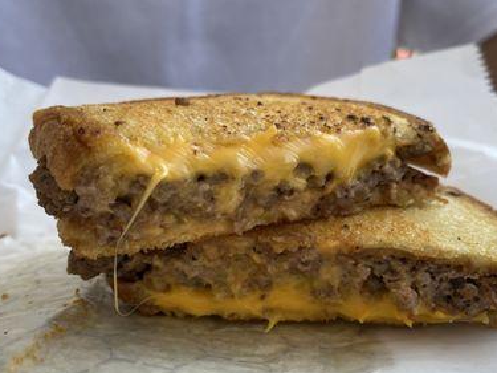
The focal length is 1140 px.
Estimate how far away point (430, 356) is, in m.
0.29
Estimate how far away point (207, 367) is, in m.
0.29
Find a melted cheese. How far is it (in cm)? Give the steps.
Position in the image: (296, 307)
Edges: (145, 299), (487, 317)
Size in the image = √((487 - 145)² + (317 - 299)²) = 342 px
Physical size ≈ 9.5 cm
Depth = focal length · physical size / size in the image = 1140 · 9.5 / 342 = 31.7 cm
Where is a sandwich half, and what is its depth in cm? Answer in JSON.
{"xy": [346, 268], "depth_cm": 31.2}
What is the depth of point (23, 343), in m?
0.29
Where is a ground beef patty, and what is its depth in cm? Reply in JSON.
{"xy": [322, 278], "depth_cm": 31.3}
